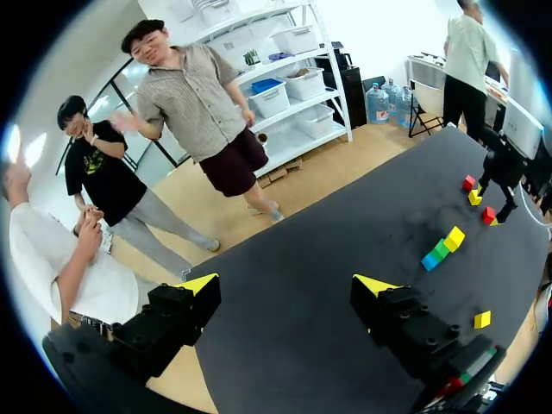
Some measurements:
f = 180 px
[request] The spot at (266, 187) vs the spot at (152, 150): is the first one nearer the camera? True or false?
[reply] true
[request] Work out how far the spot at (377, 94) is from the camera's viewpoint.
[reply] approximately 1.42 m
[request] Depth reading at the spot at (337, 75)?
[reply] approximately 1.13 m
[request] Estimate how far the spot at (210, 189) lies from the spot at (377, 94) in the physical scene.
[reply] approximately 2.15 m
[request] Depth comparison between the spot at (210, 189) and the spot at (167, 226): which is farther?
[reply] the spot at (210, 189)
